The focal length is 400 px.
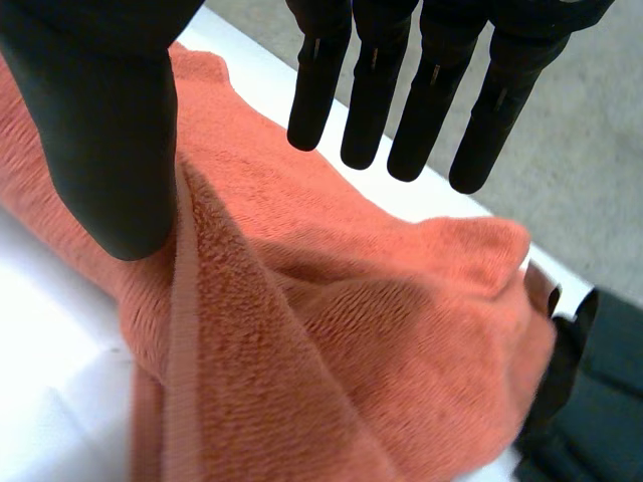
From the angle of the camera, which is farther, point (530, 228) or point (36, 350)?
point (530, 228)

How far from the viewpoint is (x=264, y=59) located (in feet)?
2.072

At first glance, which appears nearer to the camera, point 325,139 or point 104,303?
point 104,303

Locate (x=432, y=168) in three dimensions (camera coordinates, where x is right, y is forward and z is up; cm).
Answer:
(17.1, 59.0, 10.4)

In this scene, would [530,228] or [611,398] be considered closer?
[611,398]

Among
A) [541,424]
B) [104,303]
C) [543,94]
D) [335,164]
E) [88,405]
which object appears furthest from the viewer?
[543,94]

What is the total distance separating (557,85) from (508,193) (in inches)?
5.62

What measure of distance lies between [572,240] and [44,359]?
570mm

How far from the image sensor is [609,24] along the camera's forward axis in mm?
445

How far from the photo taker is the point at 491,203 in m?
0.556

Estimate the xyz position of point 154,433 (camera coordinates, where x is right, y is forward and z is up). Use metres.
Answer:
(-0.055, 0.133, -0.066)

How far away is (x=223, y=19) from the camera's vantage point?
73.8cm

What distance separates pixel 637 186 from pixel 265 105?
1.458 feet

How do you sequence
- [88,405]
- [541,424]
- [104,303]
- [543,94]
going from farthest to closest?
[543,94] > [541,424] > [104,303] > [88,405]

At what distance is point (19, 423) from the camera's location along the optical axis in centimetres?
11.8

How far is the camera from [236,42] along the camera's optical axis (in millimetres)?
635

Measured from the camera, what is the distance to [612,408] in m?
0.181

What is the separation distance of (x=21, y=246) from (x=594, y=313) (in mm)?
327

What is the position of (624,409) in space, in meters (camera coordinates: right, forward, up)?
(0.142, 0.181, -0.079)

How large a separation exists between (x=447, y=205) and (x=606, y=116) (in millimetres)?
213

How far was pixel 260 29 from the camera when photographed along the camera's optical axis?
2.302 feet

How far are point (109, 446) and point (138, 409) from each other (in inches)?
0.56

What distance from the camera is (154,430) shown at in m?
0.133
